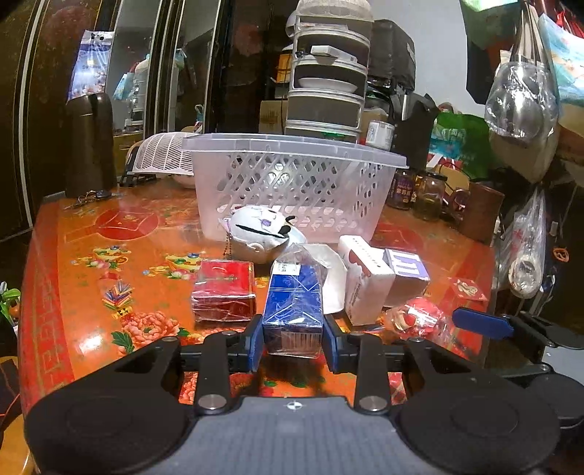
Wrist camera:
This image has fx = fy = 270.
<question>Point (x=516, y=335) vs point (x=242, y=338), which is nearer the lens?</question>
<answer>Going with point (x=242, y=338).</answer>
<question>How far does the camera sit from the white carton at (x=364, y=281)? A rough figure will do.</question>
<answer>The white carton at (x=364, y=281) sits about 20 cm away.</answer>
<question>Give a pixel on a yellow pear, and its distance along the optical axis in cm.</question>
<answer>The camera can't see the yellow pear from here.</answer>
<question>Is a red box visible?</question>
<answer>yep</answer>
